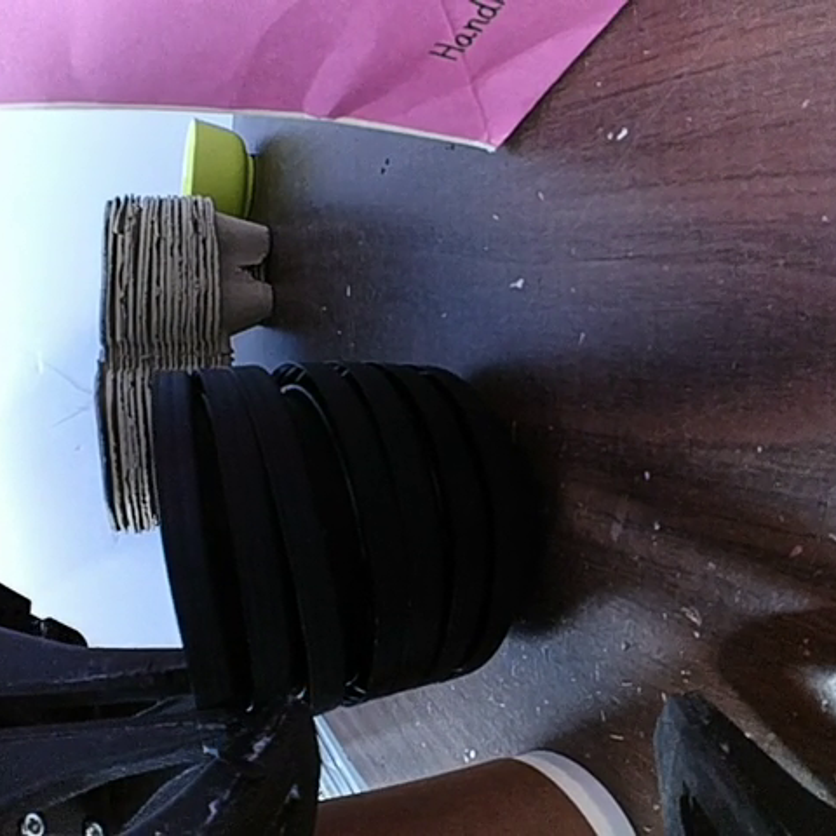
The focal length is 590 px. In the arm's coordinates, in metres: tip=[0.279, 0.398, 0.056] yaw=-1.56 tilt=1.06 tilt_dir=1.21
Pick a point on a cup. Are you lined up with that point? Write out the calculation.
Cup: at (486, 805)
Spot straight below the gripper: (660, 658)
Gap right in the image ≈ -0.021 m
Gap up in the image ≈ -0.042 m
Image right, in the arm's axes = (cos(yaw), sin(yaw)) = (cos(-1.56), sin(-1.56)) = (0.011, -1.000)
Image up, in the arm's axes = (-sin(yaw), cos(yaw)) = (1.000, 0.011)
Move = gap right × image right + gap up × image up = -0.021 × (0.011, -1.000) + (-0.042) × (1.000, 0.011) = (-0.042, 0.021) m
Goal = tip + move = (0.279, 0.398) + (-0.042, 0.021) = (0.237, 0.419) m
Distance to move = √((-0.042)² + 0.021²) = 0.047 m
Lined up (within 0.02 m)? 0.047 ≥ 0.02, so no
